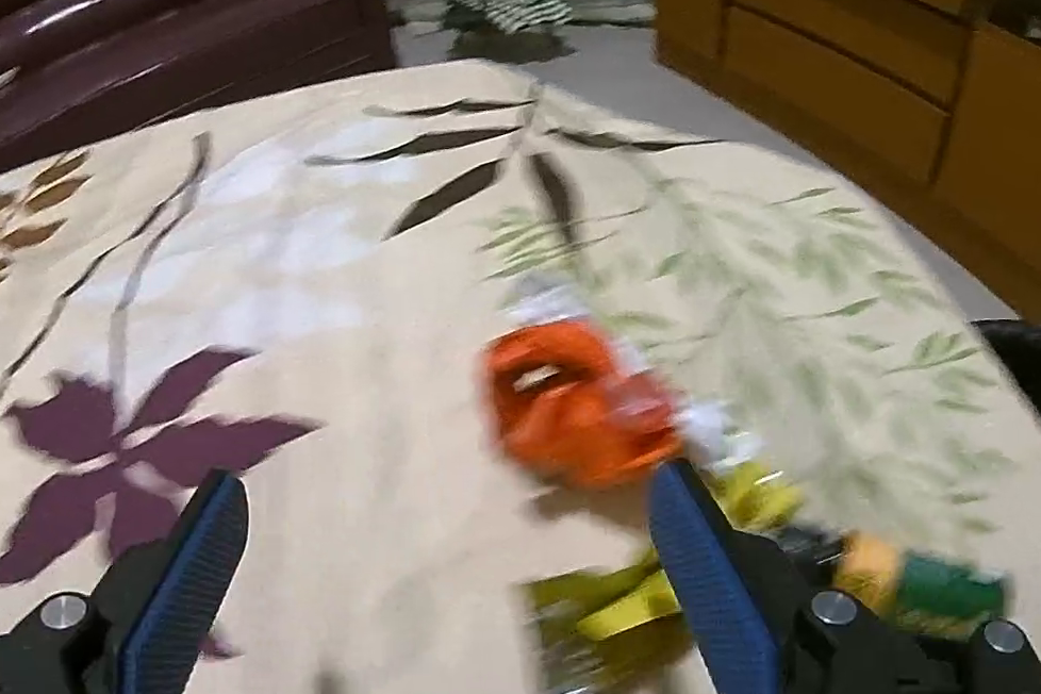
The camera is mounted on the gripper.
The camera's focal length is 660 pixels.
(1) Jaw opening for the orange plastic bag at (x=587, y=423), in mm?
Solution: 46 millimeters
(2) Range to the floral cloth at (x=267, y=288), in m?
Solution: 0.263 meters
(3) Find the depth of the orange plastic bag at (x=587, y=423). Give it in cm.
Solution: 16.3 centimeters
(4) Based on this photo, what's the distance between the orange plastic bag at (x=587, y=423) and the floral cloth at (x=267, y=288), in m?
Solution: 0.153 meters
